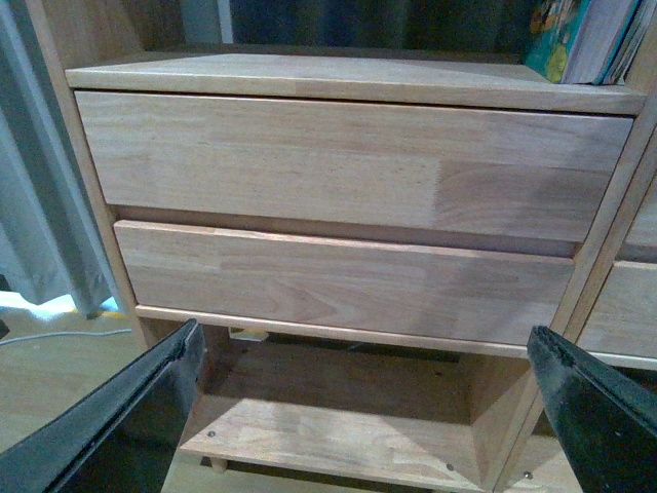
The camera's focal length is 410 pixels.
bottom board position in the image = (x=330, y=431)
depth reading for pixel (x=277, y=304) = 53.6 cm.
pixel (x=345, y=438) camera range = 78.5 cm.
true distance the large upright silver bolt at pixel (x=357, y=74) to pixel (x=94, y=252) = No large upright silver bolt in this image.
